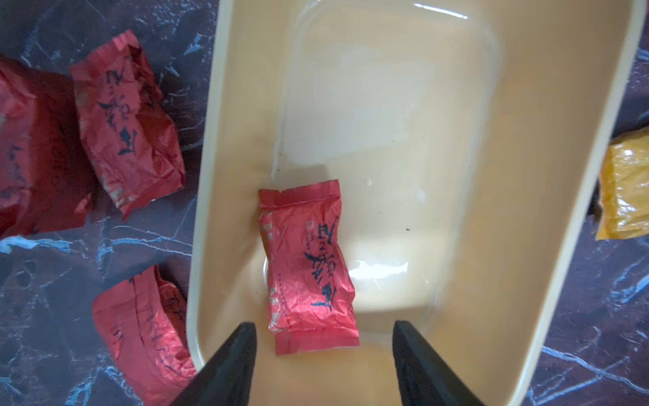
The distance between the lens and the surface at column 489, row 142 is 5.7 inches.
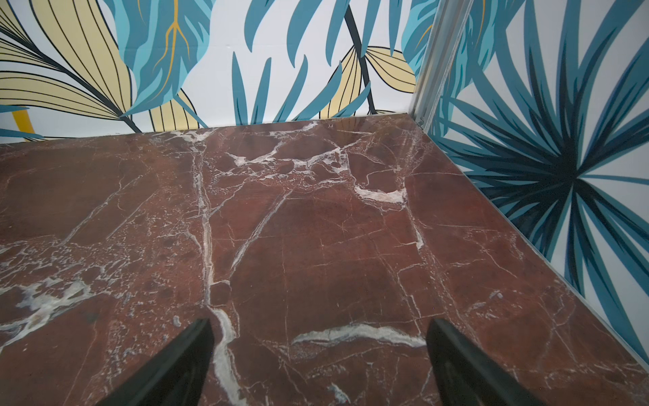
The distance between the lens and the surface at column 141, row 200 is 10.7 inches.
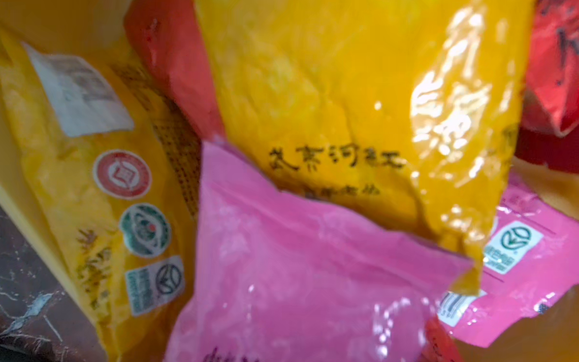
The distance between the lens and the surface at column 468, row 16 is 1.9 inches.
